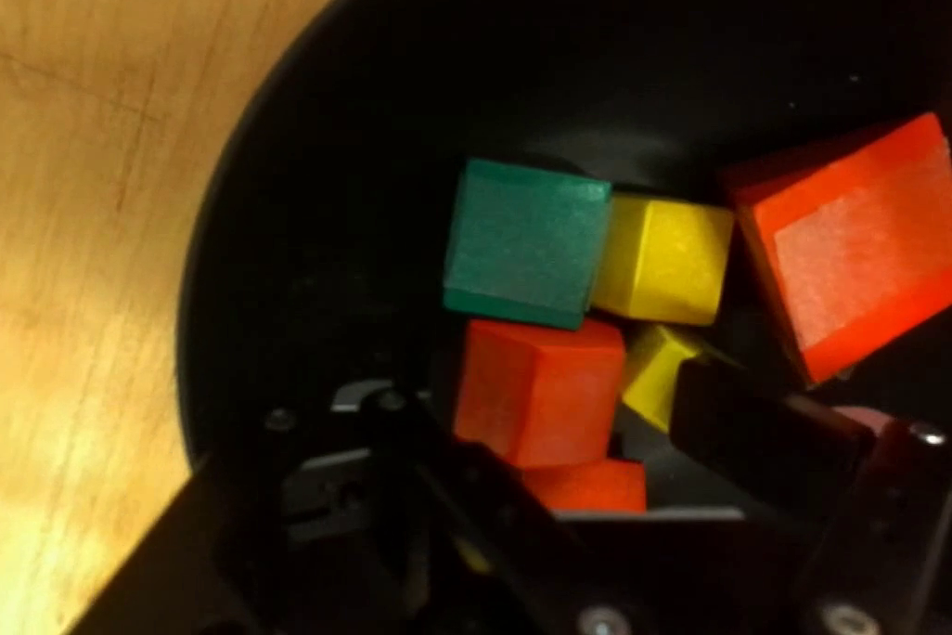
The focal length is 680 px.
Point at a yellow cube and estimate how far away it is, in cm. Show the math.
Pixel: (664, 260)
Edge pixels: (604, 251), (724, 270)
Apparent size = √((724 − 604)² + (270 − 251)²) = 121 px
Physical size ≈ 2.8 cm
Distance from the camera = focal length × physical size ÷ apparent size = 680 × 2.8 ÷ 121 = 15.7 cm
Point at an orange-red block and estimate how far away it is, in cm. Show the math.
Pixel: (541, 373)
Edge pixels: (462, 381), (616, 401)
Apparent size = √((616 − 462)² + (401 − 381)²) = 155 px
Physical size ≈ 3.5 cm
Distance from the camera = focal length × physical size ÷ apparent size = 680 × 3.5 ÷ 155 = 15.4 cm
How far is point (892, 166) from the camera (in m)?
0.144
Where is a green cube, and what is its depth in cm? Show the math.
Pixel: (533, 213)
Edge pixels: (450, 232), (600, 257)
Apparent size = √((600 − 450)² + (257 − 232)²) = 152 px
Physical size ≈ 3.4 cm
Distance from the camera = focal length × physical size ÷ apparent size = 680 × 3.4 ÷ 152 = 15.2 cm
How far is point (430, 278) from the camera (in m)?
0.167
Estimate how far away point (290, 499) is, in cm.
10.7
